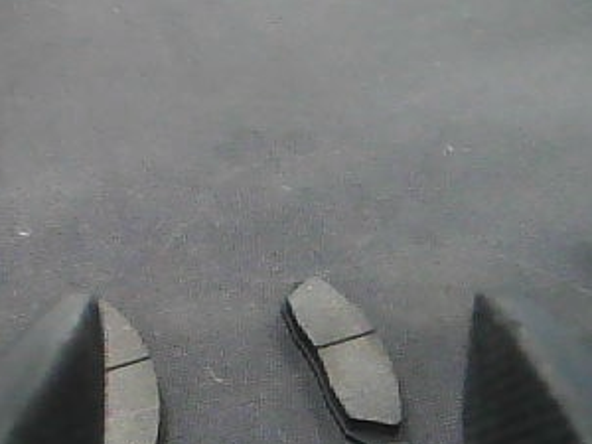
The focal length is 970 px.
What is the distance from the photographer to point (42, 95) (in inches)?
26.85

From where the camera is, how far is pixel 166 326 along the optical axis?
0.50 metres

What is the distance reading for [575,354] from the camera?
0.350ft

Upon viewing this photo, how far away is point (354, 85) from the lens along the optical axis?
2.311ft

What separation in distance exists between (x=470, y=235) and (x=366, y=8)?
12.37 inches

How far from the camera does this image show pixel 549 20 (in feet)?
2.64

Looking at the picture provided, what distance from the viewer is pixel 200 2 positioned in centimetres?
81.6

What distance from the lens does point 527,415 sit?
0.336ft

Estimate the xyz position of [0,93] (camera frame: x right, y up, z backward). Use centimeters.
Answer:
(-20.9, 9.0, -68.3)

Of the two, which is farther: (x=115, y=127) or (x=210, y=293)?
(x=115, y=127)

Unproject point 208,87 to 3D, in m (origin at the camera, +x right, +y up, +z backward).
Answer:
(-0.064, 0.096, -0.696)

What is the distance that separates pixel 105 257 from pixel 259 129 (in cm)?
15.9

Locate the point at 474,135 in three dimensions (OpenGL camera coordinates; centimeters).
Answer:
(12.0, 5.8, -65.5)

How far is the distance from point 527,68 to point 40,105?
0.36 meters

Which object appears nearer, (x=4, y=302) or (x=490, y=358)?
(x=490, y=358)

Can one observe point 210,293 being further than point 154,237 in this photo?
No

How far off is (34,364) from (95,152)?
0.53 meters

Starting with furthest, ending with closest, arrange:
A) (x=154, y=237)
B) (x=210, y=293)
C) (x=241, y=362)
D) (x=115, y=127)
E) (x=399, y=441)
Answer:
1. (x=115, y=127)
2. (x=154, y=237)
3. (x=210, y=293)
4. (x=241, y=362)
5. (x=399, y=441)

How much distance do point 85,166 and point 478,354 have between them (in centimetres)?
51.6

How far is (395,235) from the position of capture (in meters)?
0.56

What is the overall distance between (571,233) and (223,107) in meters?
0.25

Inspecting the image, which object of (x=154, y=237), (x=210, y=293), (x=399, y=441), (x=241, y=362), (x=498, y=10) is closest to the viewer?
(x=399, y=441)

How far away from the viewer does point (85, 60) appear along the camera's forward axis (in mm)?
725
